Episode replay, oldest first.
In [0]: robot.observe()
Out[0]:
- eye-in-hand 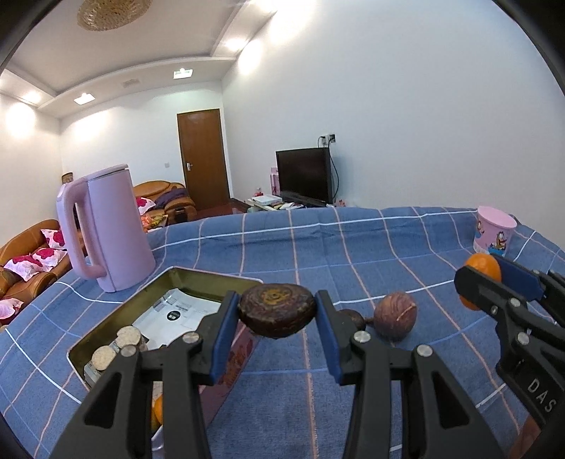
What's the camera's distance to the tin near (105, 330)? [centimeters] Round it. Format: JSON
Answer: {"result_cm": 17}
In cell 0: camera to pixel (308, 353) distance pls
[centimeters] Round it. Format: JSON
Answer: {"result_cm": 19}
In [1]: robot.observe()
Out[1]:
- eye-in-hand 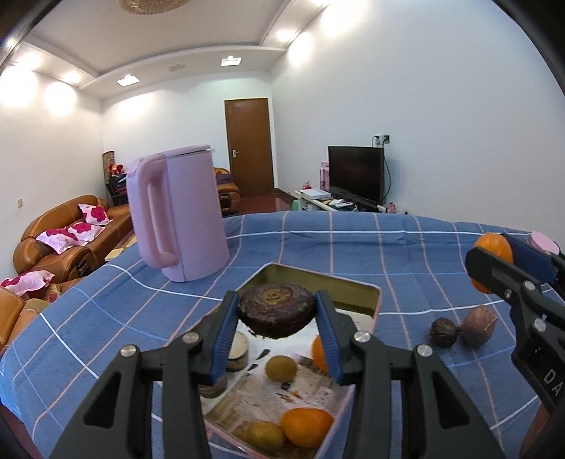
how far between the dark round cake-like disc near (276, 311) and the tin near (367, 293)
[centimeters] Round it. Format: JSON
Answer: {"result_cm": 16}
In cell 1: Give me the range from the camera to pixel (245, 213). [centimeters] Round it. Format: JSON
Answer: {"result_cm": 331}
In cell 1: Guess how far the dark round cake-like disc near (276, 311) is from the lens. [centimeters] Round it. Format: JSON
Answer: {"result_cm": 10}
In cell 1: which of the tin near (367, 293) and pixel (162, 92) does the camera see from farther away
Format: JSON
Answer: {"result": "pixel (162, 92)"}
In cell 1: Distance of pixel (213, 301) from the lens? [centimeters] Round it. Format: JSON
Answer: {"result_cm": 29}
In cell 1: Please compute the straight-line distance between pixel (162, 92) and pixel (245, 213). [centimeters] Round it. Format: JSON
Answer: {"result_cm": 303}
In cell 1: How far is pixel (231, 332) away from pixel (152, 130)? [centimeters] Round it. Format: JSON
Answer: {"result_cm": 452}
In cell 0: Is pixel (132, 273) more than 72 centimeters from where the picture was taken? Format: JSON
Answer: {"result": false}
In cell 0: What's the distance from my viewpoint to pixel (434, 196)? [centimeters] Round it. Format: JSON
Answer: {"result_cm": 96}
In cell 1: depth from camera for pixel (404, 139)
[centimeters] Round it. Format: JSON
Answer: {"result_cm": 125}
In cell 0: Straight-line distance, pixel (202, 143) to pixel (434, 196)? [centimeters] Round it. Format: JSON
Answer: {"result_cm": 406}
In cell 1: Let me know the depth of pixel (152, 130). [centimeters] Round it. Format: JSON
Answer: {"result_cm": 325}
